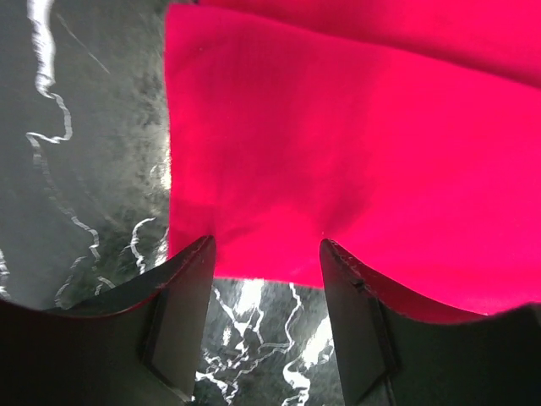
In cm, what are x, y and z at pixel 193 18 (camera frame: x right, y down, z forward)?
(-2.8, -6.6, 11.5)

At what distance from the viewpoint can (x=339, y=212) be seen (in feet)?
0.496

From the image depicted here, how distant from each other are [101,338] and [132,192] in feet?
0.370

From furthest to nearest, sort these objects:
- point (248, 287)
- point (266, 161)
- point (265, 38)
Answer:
point (248, 287) > point (266, 161) > point (265, 38)

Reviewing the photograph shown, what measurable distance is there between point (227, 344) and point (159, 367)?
147 mm

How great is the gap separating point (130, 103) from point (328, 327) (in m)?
0.166

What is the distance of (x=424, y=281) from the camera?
0.549ft

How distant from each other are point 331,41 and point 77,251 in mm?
161

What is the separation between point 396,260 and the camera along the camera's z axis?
0.532 feet

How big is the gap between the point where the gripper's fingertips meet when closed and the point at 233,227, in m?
0.019

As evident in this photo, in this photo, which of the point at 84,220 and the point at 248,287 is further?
the point at 248,287

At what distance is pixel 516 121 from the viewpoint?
0.419 ft

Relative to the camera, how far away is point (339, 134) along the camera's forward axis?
0.438 ft

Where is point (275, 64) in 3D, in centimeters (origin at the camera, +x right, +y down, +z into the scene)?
(0.1, -5.2, 12.1)

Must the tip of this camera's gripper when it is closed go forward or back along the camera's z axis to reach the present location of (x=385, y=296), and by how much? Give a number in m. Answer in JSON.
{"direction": "back", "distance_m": 0.064}

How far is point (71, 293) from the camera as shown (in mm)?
193

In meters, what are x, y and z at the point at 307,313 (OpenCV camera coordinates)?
(0.021, 0.065, 0.198)

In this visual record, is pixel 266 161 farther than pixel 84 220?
No

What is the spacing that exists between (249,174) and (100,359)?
0.098 m

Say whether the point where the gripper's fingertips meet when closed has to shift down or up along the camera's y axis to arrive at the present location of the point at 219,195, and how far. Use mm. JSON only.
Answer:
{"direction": "up", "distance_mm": 24}

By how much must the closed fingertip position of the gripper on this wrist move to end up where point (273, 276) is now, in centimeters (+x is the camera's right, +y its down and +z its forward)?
(0.3, 1.7, 2.2)

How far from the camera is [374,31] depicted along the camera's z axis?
4.51 inches

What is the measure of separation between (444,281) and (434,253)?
0.063 ft

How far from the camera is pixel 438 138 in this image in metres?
0.133

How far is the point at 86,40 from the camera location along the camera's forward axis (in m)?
0.120

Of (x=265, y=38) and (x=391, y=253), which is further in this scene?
(x=391, y=253)

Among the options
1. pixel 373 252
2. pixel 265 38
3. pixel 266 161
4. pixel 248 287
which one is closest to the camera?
pixel 265 38
